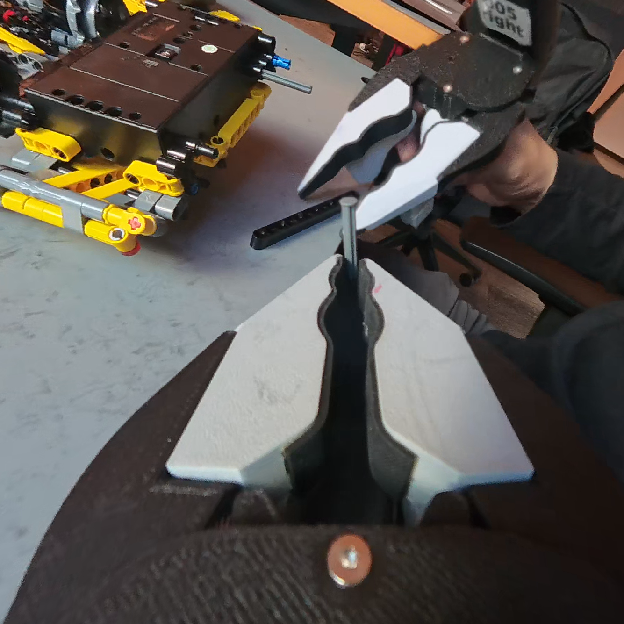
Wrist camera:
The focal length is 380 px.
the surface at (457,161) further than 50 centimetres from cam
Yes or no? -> No
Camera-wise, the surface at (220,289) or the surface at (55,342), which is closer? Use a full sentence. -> The nearer to the camera, of the surface at (220,289) and the surface at (55,342), is the surface at (55,342).
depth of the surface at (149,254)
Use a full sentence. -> From the look of it, the surface at (149,254) is 18.0 centimetres from the camera.
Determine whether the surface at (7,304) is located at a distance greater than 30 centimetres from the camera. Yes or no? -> No
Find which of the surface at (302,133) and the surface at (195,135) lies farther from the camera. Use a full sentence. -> Looking at the surface at (302,133) and the surface at (195,135), the one further back is the surface at (302,133).
